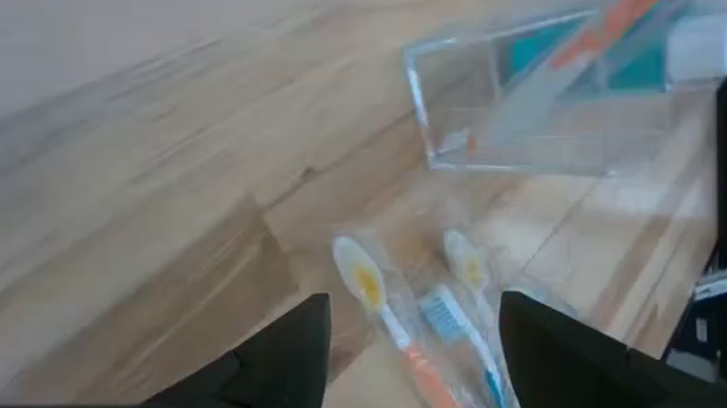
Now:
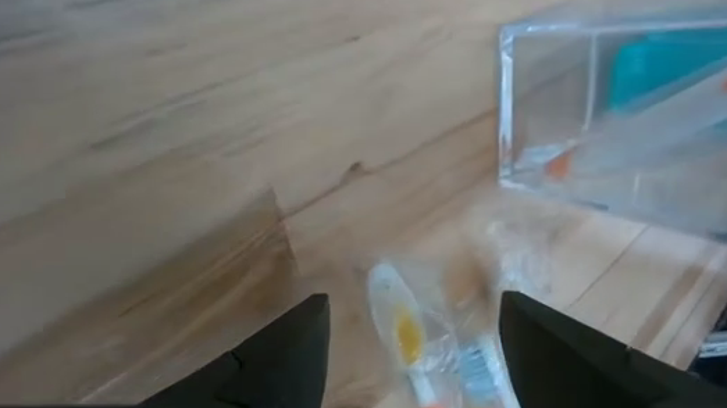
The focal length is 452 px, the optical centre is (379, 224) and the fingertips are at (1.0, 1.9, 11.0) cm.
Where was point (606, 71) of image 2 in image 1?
[505, 65]
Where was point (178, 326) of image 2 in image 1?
[195, 301]
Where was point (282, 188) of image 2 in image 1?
[258, 191]
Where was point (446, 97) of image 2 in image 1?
[370, 109]
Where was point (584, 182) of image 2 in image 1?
[504, 151]
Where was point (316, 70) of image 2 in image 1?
[268, 108]
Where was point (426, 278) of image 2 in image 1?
[383, 244]
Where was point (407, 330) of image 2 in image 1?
[368, 281]
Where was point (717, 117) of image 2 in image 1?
[562, 84]
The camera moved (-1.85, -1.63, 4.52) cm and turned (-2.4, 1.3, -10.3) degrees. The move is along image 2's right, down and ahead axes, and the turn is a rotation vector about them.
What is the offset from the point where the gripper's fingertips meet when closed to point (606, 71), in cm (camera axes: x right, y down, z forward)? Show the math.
Same point in image 1: (505, 65)
Lens distortion: small
Without the rotation = (505, 65) rotated by (2.4, -1.3, 10.3) degrees = (524, 69)
Disparity in x = 524 − 606 = -82 px
Pixels from centre = 524 − 379 = 145 px
Depth = (focal length × move right − pixels from centre × move ahead) ÷ disparity = (452 × (-1.85) − 145 × 4.52) ÷ (-82) = (-836.2 − 655.4) ÷ (-82) = -1491.6 ÷ (-82) = 18.2 cm
Right of the camera ≈ 9.2 cm
Down from the camera ≈ -6.3 cm
From the fingertips = (right, down, depth) − fingertips = (9.2, -6.3, 18.2) − (1.0, 1.9, 11.0) = (8.2, -8.2, 7.2) cm
Between the fingers? no
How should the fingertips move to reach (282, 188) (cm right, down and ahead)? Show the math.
Same point in image 1: (258, 191)
Lens distortion: small
Without the rotation = (258, 191) rotated by (2.4, -1.3, 10.3) degrees = (256, 149)
Disparity in y = 149 − 188 = -39 px
Pixels from centre = 149 − 224 = -75 px
Depth = (focal length × move down − pixels from centre × move ahead) ÷ disparity = (452 × (-1.63) − (-75) × 4.52) ÷ (-39) = (-736.76 − (-339)) ÷ (-39) = -397.76 ÷ (-39) = 10.2 cm
Right of the camera = (x − centre x) × depth ÷ focal length = (282 − 379) × 10.2 ÷ 452 = -2.2 cm
Down from the camera = (y − centre y) × depth ÷ focal length = (188 − 224) × 10.2 ÷ 452 = -0.8 cm
From the fingertips = (right, down, depth) − fingertips = (-2.2, -0.8, 10.2) − (1.0, 1.9, 11.0) = (-3.2, -2.7, -0.8) cm
Between the fingers? no
